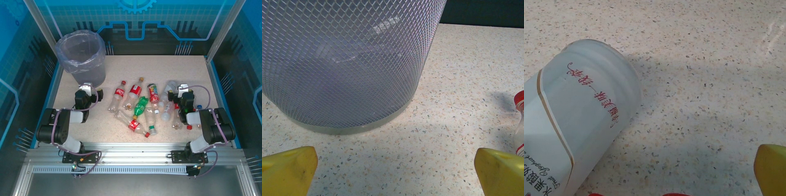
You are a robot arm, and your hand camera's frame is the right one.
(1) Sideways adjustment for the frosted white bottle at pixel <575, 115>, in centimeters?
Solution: left by 3.2 cm
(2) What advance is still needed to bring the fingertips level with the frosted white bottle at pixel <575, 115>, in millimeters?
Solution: 39 mm
